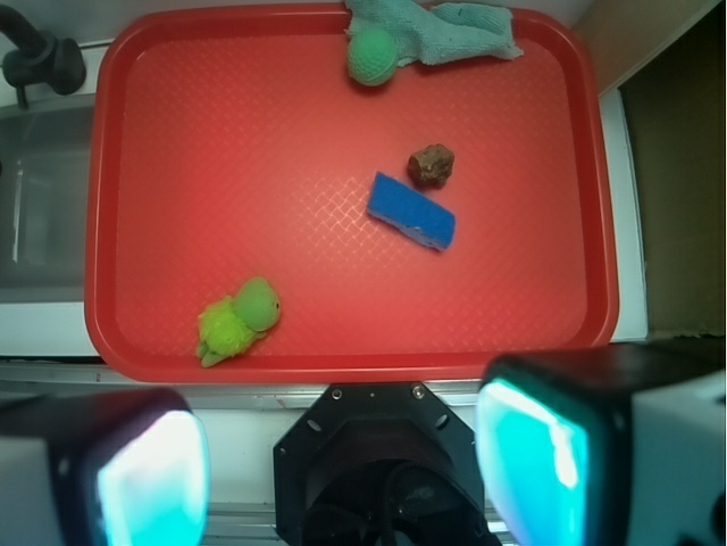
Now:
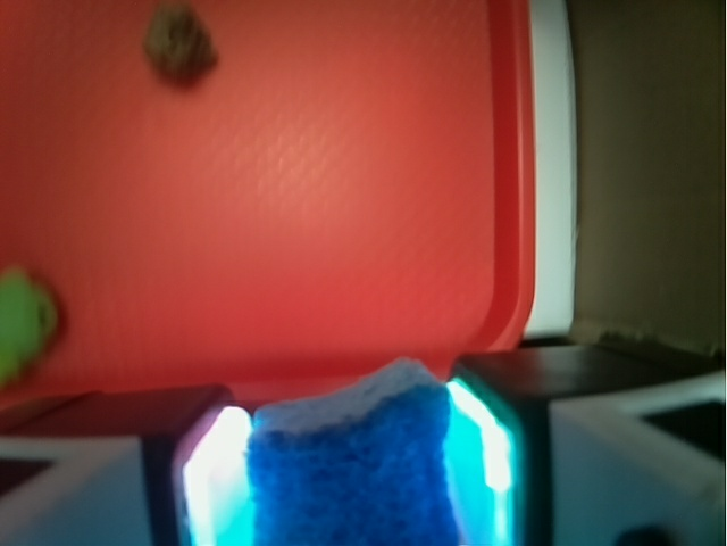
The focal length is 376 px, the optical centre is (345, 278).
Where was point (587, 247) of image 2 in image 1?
[654, 275]
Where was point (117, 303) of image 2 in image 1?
[325, 307]
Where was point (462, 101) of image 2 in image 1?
[557, 174]
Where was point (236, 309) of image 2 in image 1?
[405, 314]
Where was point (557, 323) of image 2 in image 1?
[636, 332]
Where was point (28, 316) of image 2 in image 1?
[276, 310]
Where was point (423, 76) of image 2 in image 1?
[529, 159]
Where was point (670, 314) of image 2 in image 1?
[718, 315]
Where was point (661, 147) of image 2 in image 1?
[699, 201]
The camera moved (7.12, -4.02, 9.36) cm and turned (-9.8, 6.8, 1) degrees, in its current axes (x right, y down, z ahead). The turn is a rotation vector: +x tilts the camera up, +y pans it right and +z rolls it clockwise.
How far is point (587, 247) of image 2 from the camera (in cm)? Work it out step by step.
In image 1: (654, 275)
Lens distortion: too large to triangulate
Depth ≈ 22.5 cm
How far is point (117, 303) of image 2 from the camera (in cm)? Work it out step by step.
In image 1: (325, 307)
Lens distortion: small
With the camera's turn undone = (325, 307) rotated by (9.8, -6.8, -1) degrees = (280, 243)
Disparity in x = 280 − 117 = 163 px
Pixels from centre = 280 − 345 = -65 px
Depth = (focal length × move right − pixels from centre × move ahead) ÷ disparity = (376 × 7.12 − (-65) × 9.36) ÷ 163 = (2677.12 − (-608.4)) ÷ 163 = 3285.52 ÷ 163 = 20.2 cm
